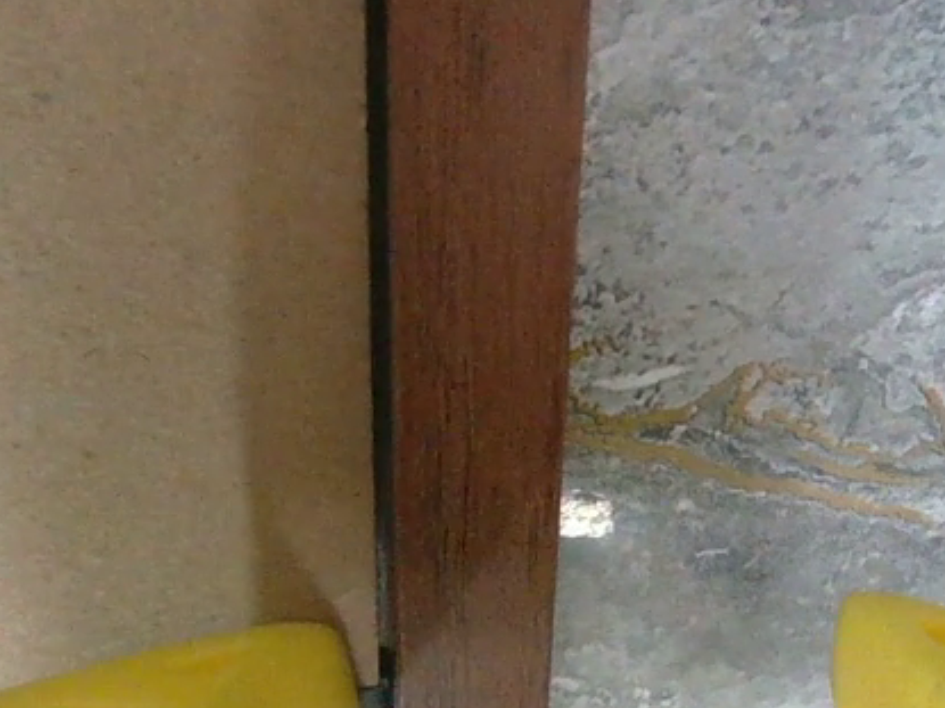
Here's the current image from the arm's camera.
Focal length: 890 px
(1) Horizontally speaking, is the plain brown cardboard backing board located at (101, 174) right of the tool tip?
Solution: no
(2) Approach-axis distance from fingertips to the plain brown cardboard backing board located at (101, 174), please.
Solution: I'd say 0.005 m.
